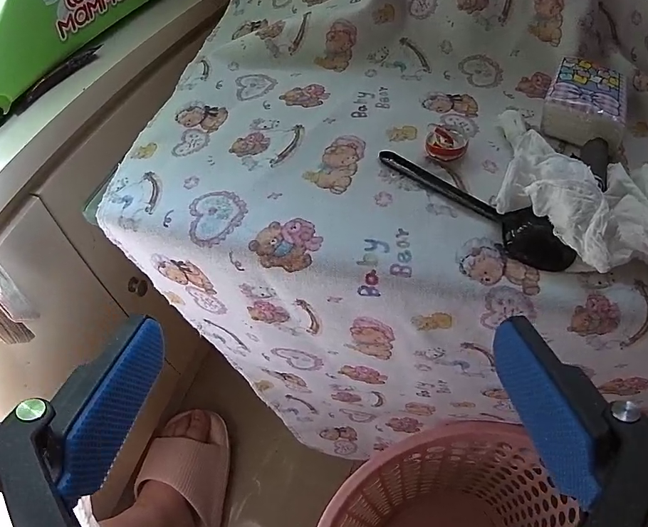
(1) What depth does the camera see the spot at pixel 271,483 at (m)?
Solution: 0.518 m
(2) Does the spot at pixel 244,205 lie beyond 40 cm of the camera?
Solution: no
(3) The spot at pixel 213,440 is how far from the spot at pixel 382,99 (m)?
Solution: 0.461 m
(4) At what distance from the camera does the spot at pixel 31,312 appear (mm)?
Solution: 271 mm
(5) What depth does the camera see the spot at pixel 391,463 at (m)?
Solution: 0.339 m
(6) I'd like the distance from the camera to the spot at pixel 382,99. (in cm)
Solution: 27.3 cm
